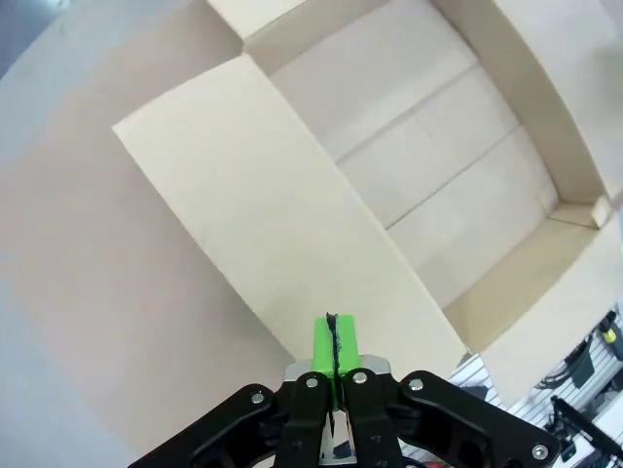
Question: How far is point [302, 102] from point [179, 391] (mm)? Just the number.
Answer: 387

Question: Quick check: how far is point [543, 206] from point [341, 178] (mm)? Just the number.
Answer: 308

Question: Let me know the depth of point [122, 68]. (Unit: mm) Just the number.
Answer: 353

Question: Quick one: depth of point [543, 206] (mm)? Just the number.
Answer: 397

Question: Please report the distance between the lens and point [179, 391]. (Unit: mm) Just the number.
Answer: 411

